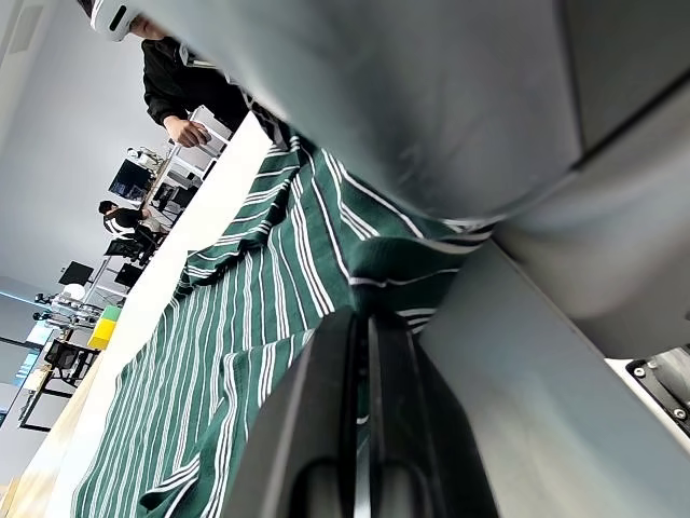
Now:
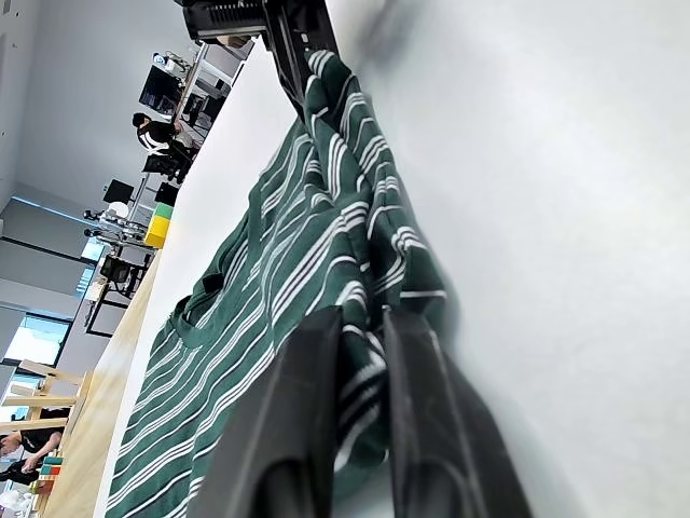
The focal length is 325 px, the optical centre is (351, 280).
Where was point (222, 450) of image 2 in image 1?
on the gripper
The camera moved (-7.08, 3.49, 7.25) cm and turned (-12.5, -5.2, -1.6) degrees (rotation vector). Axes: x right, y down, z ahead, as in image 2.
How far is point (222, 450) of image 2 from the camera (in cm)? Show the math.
Same point in image 1: it moves with the camera, so can't triangulate
Estimated depth ≈ 6.0 cm
